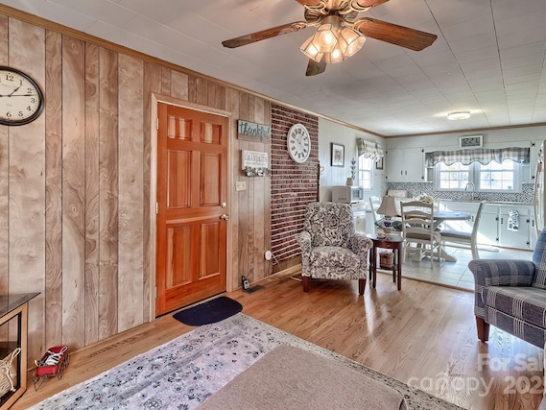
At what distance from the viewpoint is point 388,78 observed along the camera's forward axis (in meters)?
3.13

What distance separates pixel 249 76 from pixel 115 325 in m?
2.63

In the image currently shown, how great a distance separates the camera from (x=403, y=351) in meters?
2.28

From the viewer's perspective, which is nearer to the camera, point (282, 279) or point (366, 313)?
point (366, 313)

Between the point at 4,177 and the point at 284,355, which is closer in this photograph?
the point at 284,355

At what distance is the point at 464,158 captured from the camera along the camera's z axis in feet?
20.7

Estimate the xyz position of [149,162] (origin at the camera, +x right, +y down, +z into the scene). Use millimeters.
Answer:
(-1095, -374, 2651)

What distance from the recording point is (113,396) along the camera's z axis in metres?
1.76

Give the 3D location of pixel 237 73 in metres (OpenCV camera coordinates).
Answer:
(-0.36, -1.32, 3.03)

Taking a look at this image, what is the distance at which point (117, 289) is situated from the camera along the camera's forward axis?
8.15 ft

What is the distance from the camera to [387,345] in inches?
93.0

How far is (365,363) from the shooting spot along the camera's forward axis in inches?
83.6

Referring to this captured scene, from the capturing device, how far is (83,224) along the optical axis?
227 centimetres

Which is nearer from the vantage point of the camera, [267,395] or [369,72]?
[267,395]

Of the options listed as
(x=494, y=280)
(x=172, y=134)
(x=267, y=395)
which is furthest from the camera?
(x=172, y=134)

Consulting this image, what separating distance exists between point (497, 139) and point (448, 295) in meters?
4.25

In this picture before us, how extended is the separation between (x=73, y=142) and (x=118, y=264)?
101 centimetres

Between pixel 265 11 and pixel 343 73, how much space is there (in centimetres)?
130

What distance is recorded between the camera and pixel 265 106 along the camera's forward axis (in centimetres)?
388

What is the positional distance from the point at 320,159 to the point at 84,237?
3.59 metres

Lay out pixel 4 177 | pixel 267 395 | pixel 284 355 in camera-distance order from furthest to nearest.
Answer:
pixel 4 177 → pixel 284 355 → pixel 267 395

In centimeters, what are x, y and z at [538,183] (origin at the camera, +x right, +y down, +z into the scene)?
(288, -23, 331)

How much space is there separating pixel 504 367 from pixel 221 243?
2.62 meters
